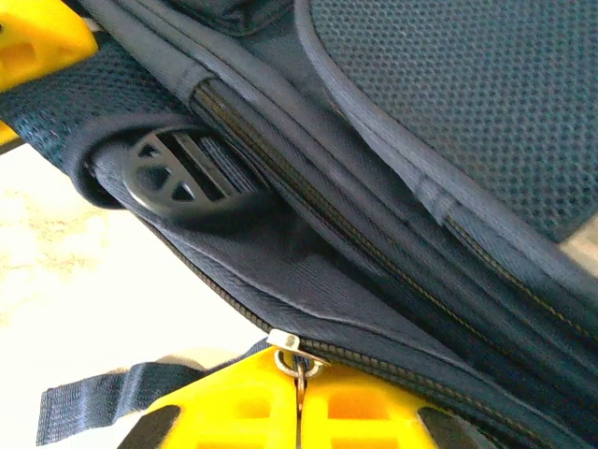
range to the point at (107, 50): 13 centimeters
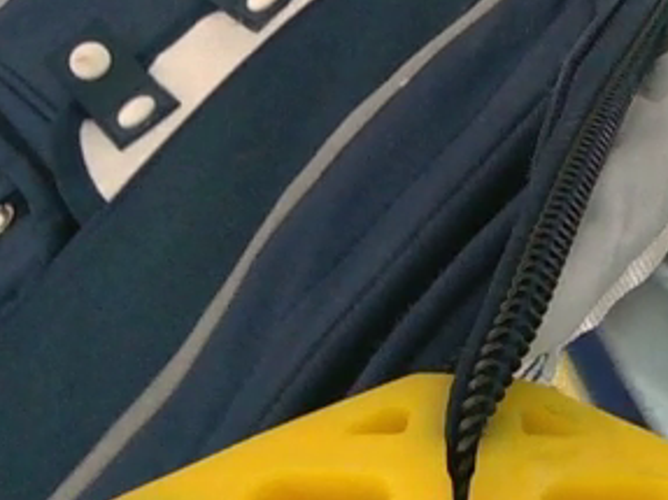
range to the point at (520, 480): 7 centimeters
